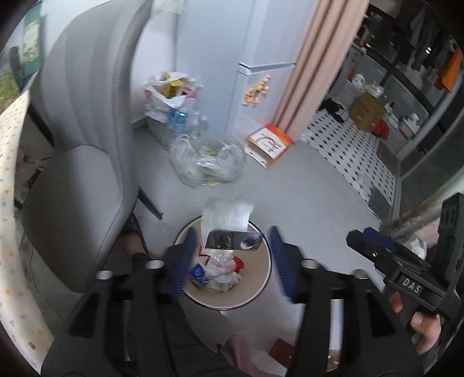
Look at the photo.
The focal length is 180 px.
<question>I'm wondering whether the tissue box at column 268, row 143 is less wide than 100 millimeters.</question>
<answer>No.</answer>
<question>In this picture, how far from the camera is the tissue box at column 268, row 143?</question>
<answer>Approximately 1067 millimeters.</answer>
